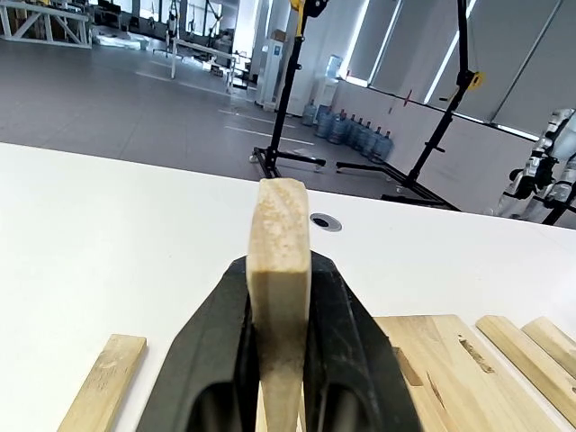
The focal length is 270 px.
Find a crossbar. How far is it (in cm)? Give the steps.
Position in the image: (280, 244)
Edge pixels: (250, 305), (309, 305)
Size in pixels = 309 - 250 = 59 px
Real size: about 1.3 cm
Depth = focal length * real size / size in pixels = 270 * 1.3 / 59 = 5.9 cm
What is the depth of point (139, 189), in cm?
40.0
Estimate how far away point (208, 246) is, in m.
0.334
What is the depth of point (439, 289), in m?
0.387
